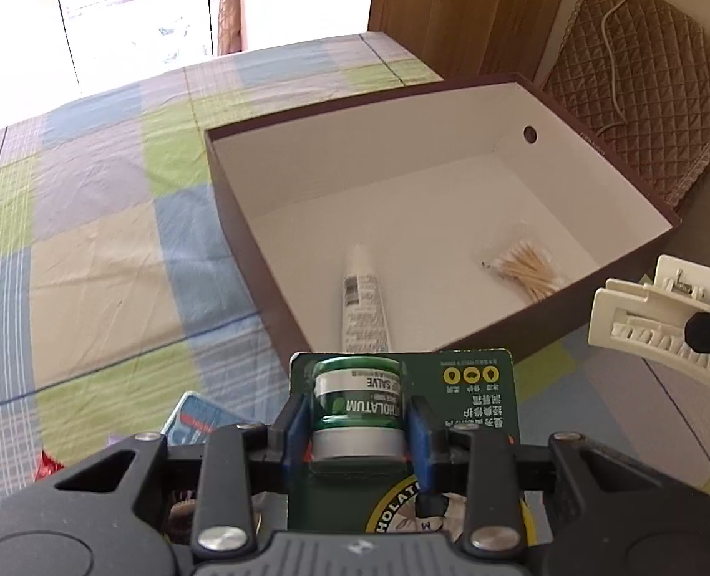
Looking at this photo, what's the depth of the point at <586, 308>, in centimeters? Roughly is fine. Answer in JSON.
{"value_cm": 35}
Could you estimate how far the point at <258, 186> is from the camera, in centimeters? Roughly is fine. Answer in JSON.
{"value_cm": 42}
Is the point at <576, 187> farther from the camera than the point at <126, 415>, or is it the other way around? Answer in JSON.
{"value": "point at <576, 187>"}
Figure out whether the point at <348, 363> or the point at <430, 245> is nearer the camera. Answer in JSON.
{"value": "point at <348, 363>"}
